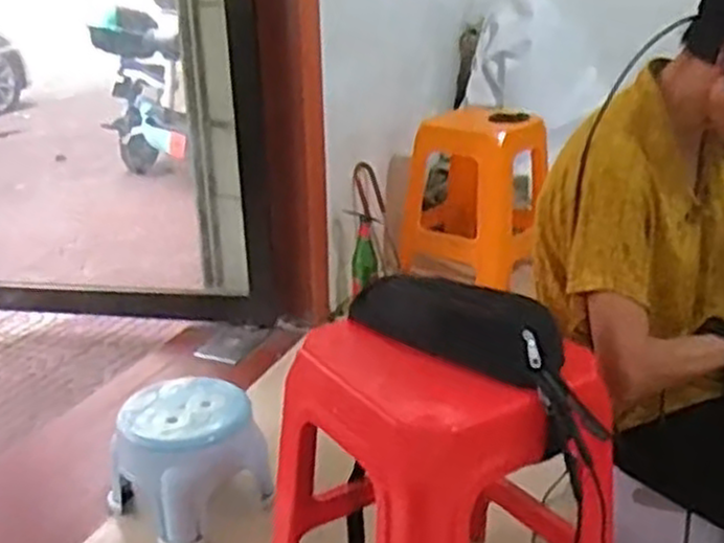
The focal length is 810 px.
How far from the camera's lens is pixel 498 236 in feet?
7.174

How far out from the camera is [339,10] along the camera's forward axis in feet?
7.381

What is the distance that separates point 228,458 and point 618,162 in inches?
30.29

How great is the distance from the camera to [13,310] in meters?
2.082

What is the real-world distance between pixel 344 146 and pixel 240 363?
37.80 inches

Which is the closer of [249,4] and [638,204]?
[638,204]

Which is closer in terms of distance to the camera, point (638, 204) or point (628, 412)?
point (638, 204)

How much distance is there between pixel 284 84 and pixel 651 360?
3.759ft

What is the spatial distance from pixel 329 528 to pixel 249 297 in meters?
0.872

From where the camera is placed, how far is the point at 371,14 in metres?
2.361

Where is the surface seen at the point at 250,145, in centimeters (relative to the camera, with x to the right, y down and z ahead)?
(-27.0, -30.2, 195.5)

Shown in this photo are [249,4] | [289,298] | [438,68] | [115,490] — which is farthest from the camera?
[438,68]

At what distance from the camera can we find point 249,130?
1.939m

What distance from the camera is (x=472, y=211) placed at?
222.2cm

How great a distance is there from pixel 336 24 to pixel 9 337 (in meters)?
1.207

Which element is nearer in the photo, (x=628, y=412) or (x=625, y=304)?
(x=625, y=304)

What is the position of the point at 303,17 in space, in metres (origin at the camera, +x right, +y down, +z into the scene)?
(-0.130, -0.563, 1.819)

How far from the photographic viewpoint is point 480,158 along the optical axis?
7.096 feet

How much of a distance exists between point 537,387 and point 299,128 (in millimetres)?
1168

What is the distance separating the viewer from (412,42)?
256.1 centimetres

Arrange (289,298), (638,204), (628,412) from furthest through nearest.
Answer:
(289,298), (628,412), (638,204)

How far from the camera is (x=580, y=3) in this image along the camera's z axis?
2630mm

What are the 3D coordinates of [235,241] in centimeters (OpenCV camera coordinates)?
(-32.0, -7.6, 204.0)
